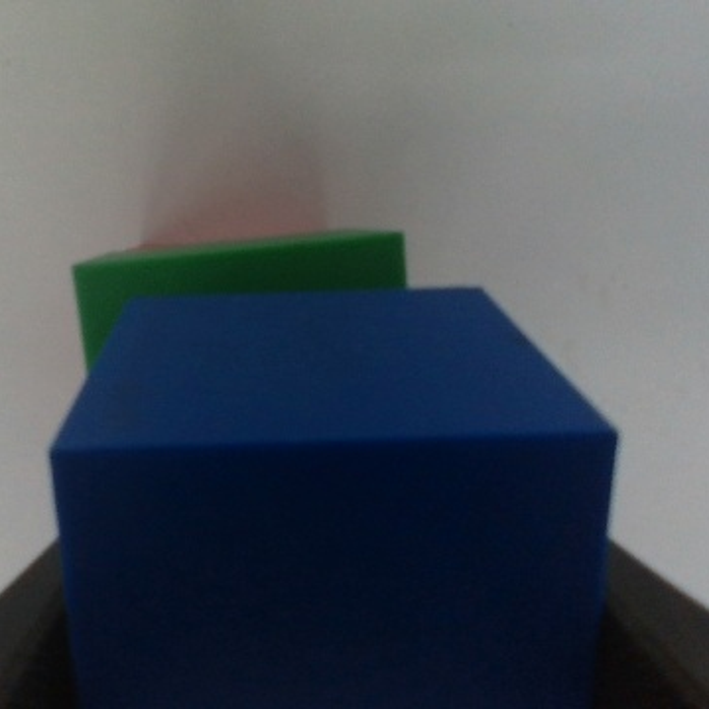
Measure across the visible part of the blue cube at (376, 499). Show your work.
True span ≈ 5.6 cm
Endpoints: (56, 504), (610, 496)
Span in pixels = √((610 − 56)² + (504 − 496)²) = 554 px
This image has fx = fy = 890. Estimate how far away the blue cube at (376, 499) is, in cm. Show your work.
Distance = focal length × true span ÷ span in pixels = 890 × 5.6 ÷ 554 = 9.0 cm
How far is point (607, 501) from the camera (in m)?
0.092
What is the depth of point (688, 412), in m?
0.238
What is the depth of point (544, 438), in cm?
9.1
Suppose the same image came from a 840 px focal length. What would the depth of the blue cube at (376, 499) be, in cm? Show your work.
Distance = focal length × true span ÷ span in pixels = 840 × 5.6 ÷ 554 = 8.5 cm
